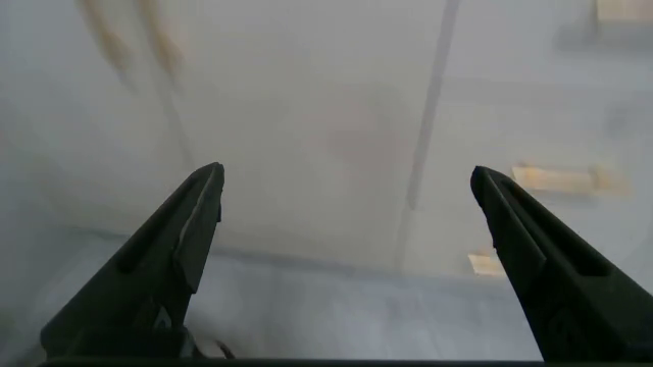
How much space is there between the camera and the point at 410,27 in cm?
36.5

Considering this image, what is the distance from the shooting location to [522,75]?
14.99 inches

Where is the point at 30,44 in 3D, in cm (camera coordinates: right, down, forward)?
(-41.4, -19.4, 46.2)

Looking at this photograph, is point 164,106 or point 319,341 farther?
point 319,341

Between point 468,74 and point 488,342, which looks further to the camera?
point 488,342

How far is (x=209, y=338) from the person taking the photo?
2.312 feet

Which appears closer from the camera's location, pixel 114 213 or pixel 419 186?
pixel 419 186

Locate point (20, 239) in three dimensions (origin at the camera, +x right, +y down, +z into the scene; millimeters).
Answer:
(-676, 125, 731)

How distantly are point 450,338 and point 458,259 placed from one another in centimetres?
18.6

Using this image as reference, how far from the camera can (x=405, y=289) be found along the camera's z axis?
2.454ft

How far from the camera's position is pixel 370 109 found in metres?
0.44

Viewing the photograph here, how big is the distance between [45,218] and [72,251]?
0.382 feet

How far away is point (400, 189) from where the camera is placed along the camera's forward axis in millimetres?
526

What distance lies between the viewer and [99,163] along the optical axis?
61.3 centimetres

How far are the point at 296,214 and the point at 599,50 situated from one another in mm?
477

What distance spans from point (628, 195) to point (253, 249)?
25.50 inches

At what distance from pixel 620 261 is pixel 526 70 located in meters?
0.43

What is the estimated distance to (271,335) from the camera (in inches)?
27.47

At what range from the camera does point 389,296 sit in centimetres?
73.8

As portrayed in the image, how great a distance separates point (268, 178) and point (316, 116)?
0.15 m

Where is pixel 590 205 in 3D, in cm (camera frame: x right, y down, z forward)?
(39.5, 3.4, 49.2)
